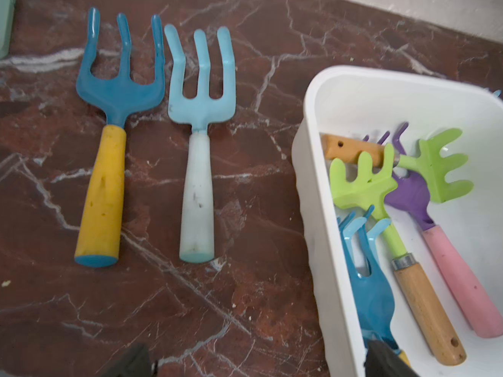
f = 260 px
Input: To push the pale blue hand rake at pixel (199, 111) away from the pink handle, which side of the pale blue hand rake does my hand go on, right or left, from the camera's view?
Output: right
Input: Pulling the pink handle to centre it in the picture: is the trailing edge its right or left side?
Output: right
